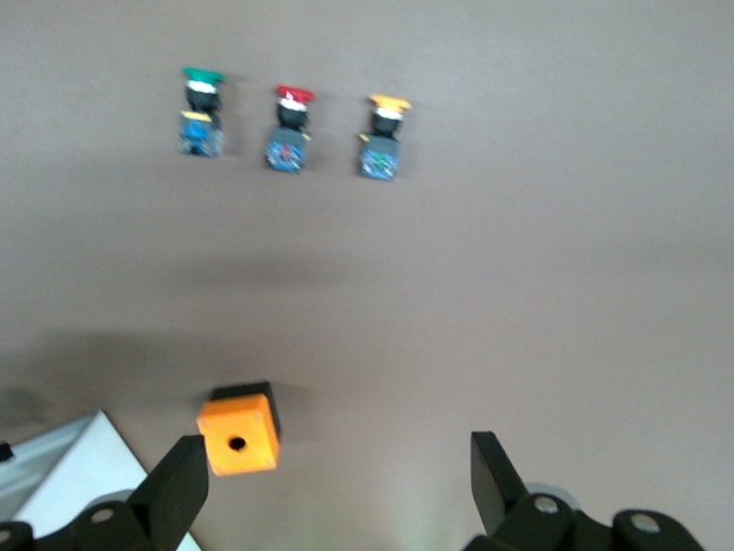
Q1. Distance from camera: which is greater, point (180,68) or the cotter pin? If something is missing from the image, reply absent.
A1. absent

Q2. Please give distance of point (273,379) from the orange box near (239,433). Give it in meters. A rough figure will do. If something is missing from the image, reply absent.
A2. 0.07m

